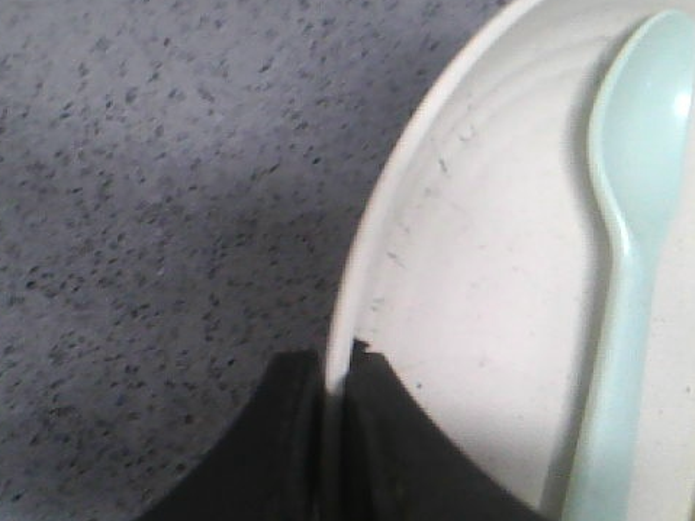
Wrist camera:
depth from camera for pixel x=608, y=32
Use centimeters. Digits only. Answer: 16.5
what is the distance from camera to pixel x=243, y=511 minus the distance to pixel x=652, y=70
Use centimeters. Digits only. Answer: -10.1
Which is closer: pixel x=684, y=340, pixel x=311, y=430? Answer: pixel x=311, y=430
